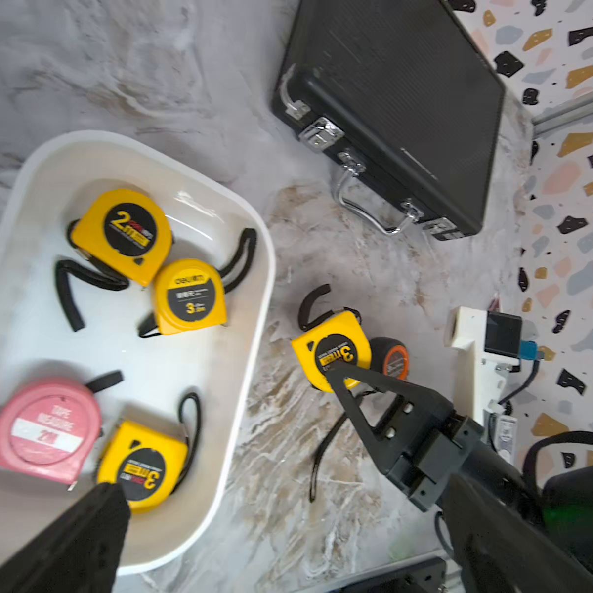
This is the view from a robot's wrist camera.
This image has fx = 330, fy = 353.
Lining my fingers up with the small yellow tape measure at (121, 231) takes a sideways move of 12 centimetres to the left.
The photo places the briefcase at a depth of 33 centimetres.
Depth-wise, along the approach, the small yellow tape measure at (121, 231) lies in front of the fingers by 17 centimetres.
You point straight at the briefcase after moving 10 centimetres to the right and 12 centimetres up.
As shown by the wrist cam, the gripper reaches the small yellow tape measure at (121, 231) in aim by moving up.
